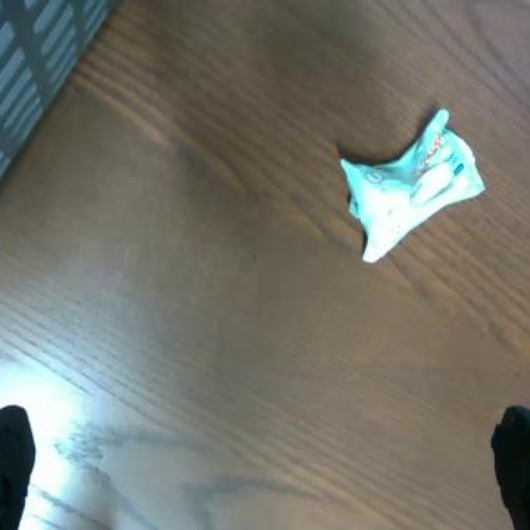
Centering the tool tip on the teal packet calls for a sideways translation of 111 millimeters to the right.
The axial distance from the jaws to the teal packet is 280 millimeters.
